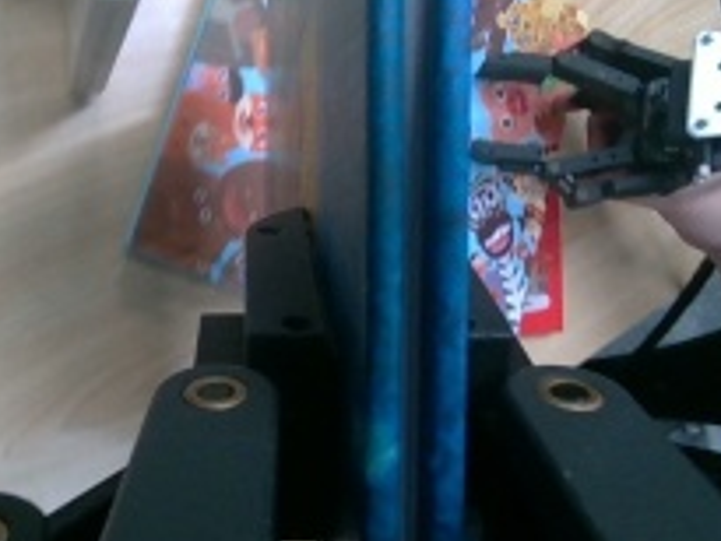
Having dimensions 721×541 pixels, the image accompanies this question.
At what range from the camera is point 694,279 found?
637 mm

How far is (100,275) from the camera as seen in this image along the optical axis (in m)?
0.350

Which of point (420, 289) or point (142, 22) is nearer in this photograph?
point (420, 289)

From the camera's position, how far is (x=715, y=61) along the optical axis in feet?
1.332

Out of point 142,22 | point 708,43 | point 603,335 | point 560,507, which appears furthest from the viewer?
point 603,335

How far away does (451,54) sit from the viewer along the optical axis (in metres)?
0.068

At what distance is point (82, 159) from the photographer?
0.346m

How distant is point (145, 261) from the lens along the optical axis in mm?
364

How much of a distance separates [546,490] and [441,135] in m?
0.032

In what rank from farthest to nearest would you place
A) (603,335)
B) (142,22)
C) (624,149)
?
(603,335)
(624,149)
(142,22)

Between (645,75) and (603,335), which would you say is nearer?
(645,75)

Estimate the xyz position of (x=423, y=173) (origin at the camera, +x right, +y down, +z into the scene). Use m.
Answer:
(0.005, -0.009, 0.069)

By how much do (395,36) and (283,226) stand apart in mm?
59

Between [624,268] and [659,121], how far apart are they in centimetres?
16.9

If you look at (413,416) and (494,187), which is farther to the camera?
(494,187)

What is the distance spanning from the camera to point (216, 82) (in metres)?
0.367

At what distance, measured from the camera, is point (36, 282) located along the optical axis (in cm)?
33.2

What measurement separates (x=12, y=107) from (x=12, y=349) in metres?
0.109

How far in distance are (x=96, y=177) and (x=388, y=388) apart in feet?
1.023

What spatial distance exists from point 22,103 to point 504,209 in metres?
0.290

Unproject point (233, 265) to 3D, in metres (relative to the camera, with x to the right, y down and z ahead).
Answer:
(-0.063, -0.003, 0.371)

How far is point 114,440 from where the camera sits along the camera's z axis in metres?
0.353

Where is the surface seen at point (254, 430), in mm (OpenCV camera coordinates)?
(-10, 15, 70)
